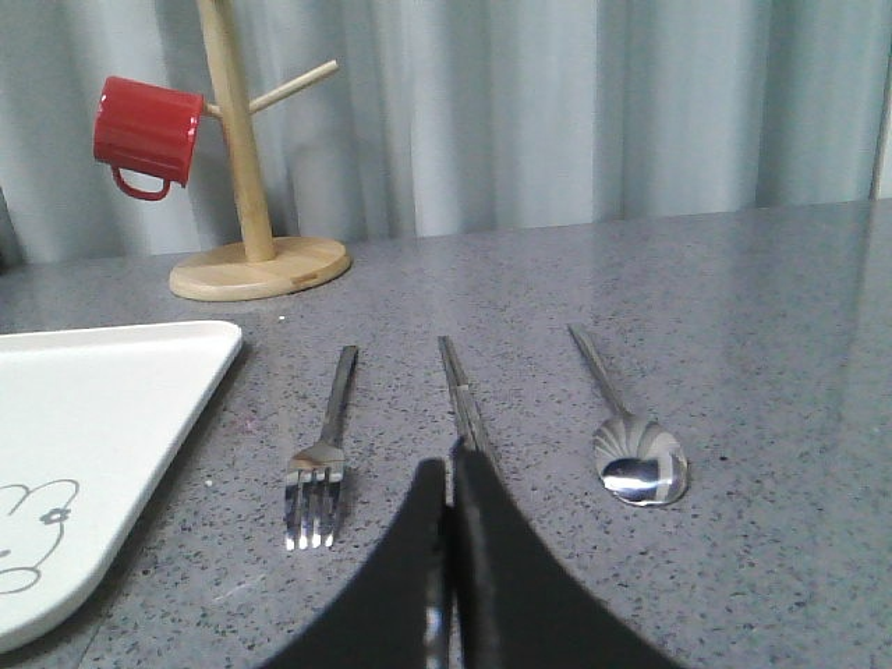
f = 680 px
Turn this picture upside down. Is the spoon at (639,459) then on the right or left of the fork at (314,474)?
left
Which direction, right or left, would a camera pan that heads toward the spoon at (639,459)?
right
